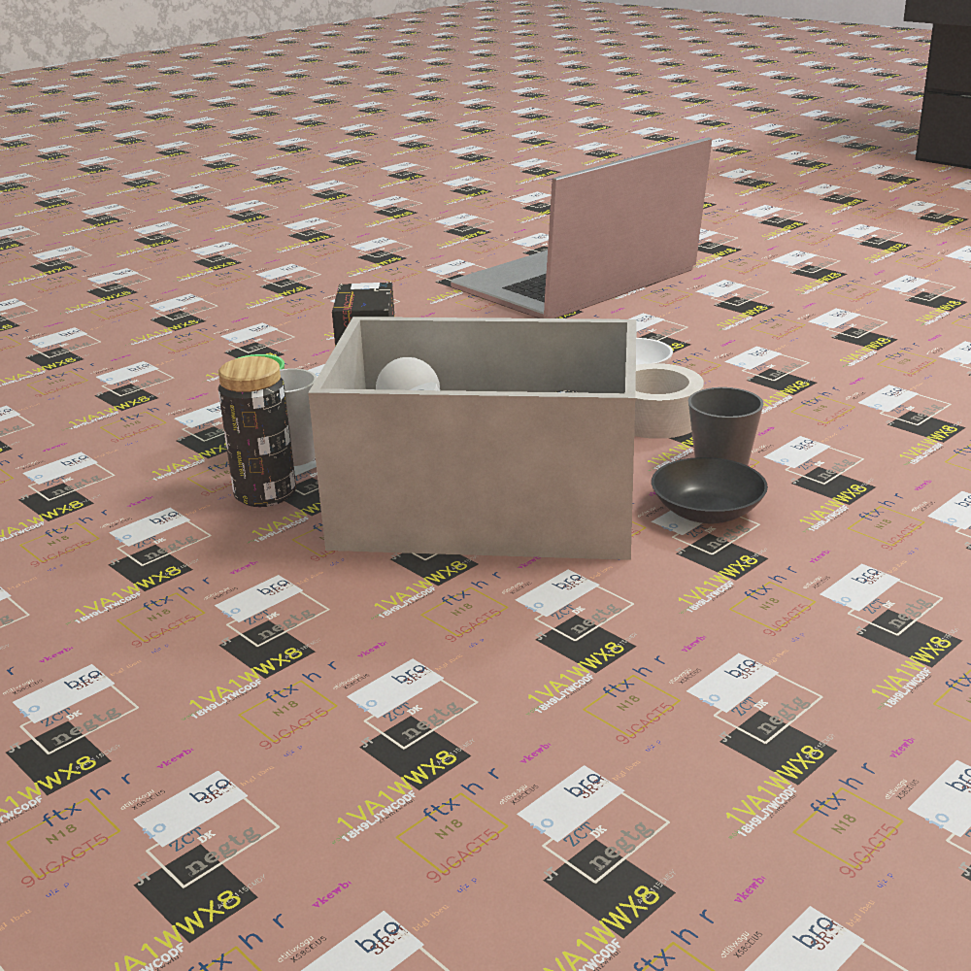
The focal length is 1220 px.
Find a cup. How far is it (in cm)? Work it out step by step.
Location: (724, 430)
Edge pixels: (690, 418), (756, 428)
Apparent size = sqrt((756 - 690)^2 + (428 - 418)^2) = 67 px
Real size ≈ 7.0 cm
Distance from the camera = focal length * real size / apparent size = 1220 * 7.0 / 67 = 127.5 cm
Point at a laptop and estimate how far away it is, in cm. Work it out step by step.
Location: (607, 234)
Edge pixels: (450, 284), (704, 195)
Apparent size = sqrt((704 - 450)^2 + (284 - 195)^2) = 269 px
Real size ≈ 41.0 cm
Distance from the camera = focal length * real size / apparent size = 1220 * 41.0 / 269 = 185.9 cm
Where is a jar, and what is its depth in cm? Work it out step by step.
Location: (256, 431)
Edge pixels: (247, 357), (268, 506)
Apparent size = sqrt((268 - 247)^2 + (506 - 357)^2) = 150 px
Real size ≈ 15.6 cm
Distance from the camera = focal length * real size / apparent size = 1220 * 15.6 / 150 = 126.9 cm
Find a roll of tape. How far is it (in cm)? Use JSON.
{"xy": [663, 408], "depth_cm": 138.9}
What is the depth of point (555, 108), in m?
3.098
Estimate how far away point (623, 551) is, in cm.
117.2
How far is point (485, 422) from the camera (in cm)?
112.5
